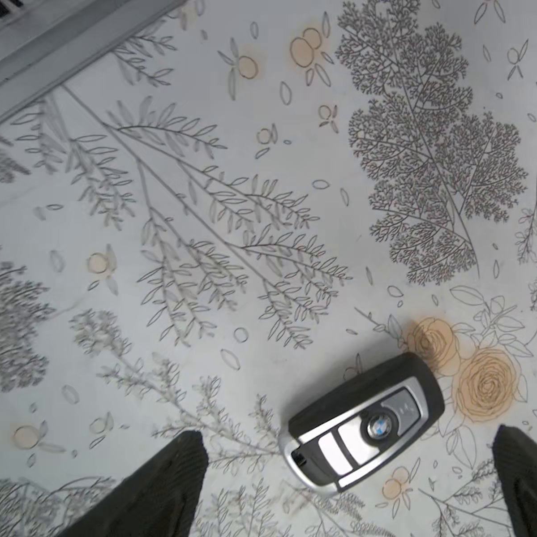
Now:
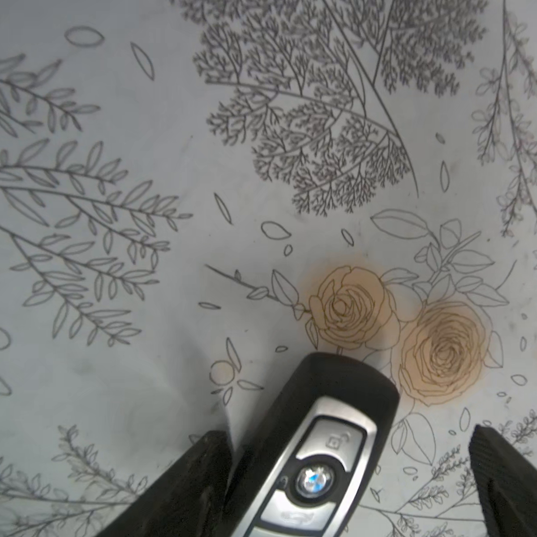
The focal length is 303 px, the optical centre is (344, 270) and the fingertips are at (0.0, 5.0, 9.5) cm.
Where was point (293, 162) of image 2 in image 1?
[410, 253]
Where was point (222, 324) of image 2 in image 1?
[356, 344]
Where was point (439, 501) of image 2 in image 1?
[475, 500]
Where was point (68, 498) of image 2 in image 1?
[250, 443]
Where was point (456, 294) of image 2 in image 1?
[498, 345]
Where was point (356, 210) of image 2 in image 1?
[441, 284]
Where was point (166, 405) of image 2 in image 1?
[316, 392]
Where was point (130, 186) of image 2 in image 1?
[325, 259]
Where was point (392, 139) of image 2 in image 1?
[467, 244]
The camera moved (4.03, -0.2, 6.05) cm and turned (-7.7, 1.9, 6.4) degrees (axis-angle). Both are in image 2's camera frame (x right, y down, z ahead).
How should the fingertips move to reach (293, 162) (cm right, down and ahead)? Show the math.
Same point in image 1: (410, 253)
Lens distortion: small
Corrected for the turn = (410, 253) rotated by (7.7, -1.9, -6.4) degrees = (396, 205)
Disparity in x = 396 - 293 = 103 px
Pixels from centre = 396 - 344 = 52 px
Depth = (focal length · move right - pixels from centre · move ahead) / disparity = (303 · 4.03 - 52 · 6.05) / 103 = (1221.09 - 314.6) / 103 = 906.49 / 103 = 8.8 cm
Right of the camera ≈ -1.5 cm
Down from the camera ≈ -2.9 cm
From the fingertips = (right, down, depth) - fingertips = (-1.5, -2.9, 8.8) - (0.0, 5.0, 9.5) = (-1.5, -7.9, -0.7) cm
Between the fingers? no
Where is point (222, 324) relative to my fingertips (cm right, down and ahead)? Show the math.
Same point in image 1: (356, 344)
Lens distortion: small
Corrected for the turn = (356, 344) rotated by (7.7, -1.9, -6.4) degrees = (352, 301)
Disparity in x = 352 - 222 = 130 px
Pixels from centre = 352 - 344 = 8 px
Depth = (focal length · move right - pixels from centre · move ahead) / disparity = (303 · 4.03 - 8 · 6.05) / 130 = (1221.09 - 48.4) / 130 = 1172.69 / 130 = 9.0 cm
Right of the camera = (x - centre x) · depth / focal length = (222 - 344) · 9.0 / 303 = -3.6 cm
Down from the camera = (y - centre y) · depth / focal length = (324 - 270) · 9.0 / 303 = 1.6 cm
From the fingertips = (right, down, depth) - fingertips = (-3.6, 1.6, 9.0) - (0.0, 5.0, 9.5) = (-3.6, -3.4, -0.5) cm
Between the fingers? no
